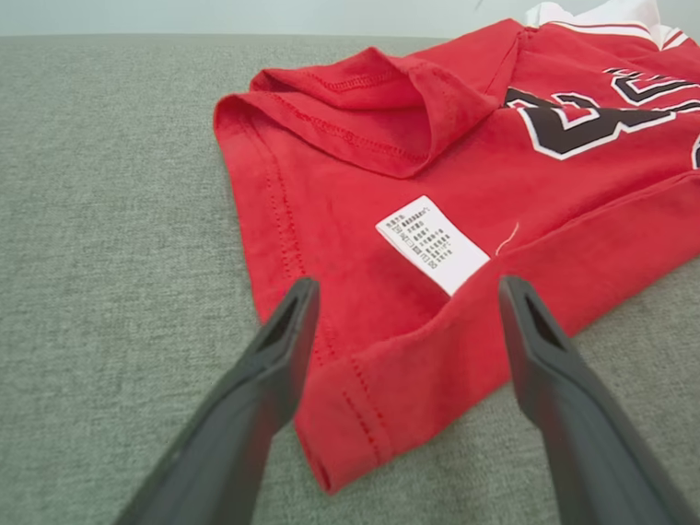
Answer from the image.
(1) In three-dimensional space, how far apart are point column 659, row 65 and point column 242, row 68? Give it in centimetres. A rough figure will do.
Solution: ~29 centimetres
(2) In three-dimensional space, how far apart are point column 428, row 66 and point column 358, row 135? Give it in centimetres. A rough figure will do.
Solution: ~4 centimetres
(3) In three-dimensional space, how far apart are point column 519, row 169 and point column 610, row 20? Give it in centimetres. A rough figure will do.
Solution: ~25 centimetres
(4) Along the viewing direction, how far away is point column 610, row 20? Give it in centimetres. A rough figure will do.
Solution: ~34 centimetres
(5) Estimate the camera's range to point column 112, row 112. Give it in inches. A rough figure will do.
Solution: ~9 inches
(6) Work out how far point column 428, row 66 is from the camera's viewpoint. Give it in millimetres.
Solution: ~178 millimetres
